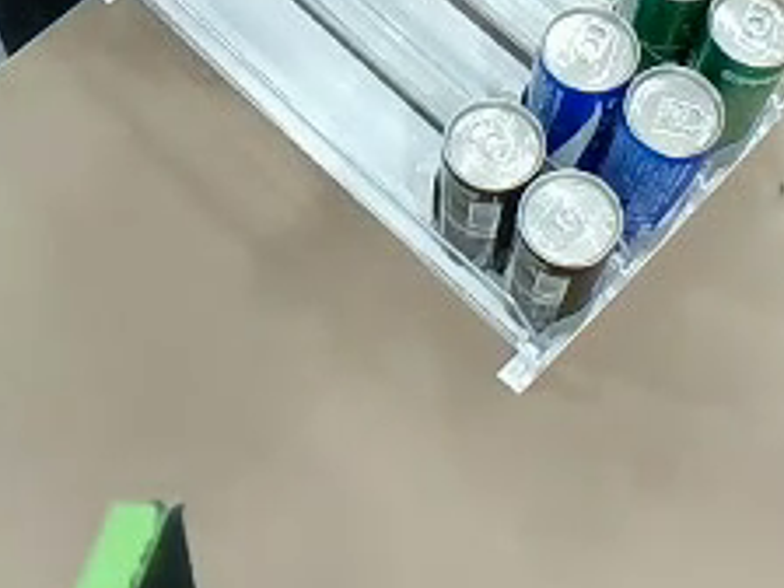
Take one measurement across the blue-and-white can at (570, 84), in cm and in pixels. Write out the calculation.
True size ≈ 4.8 cm
Edge pixels: (532, 72), (621, 102)
Apparent size = √((621 − 532)² + (102 − 72)²) = 94 px
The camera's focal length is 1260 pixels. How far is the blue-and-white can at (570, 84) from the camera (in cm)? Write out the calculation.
Distance from the camera = focal length × true size / apparent size = 1260 × 4.8 / 94 = 64.3 cm
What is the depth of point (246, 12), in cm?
78.1
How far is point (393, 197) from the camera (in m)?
0.732
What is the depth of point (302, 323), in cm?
70.2
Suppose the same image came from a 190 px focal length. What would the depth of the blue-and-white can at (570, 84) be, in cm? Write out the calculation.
Distance from the camera = focal length × true size / apparent size = 190 × 4.8 / 94 = 9.7 cm
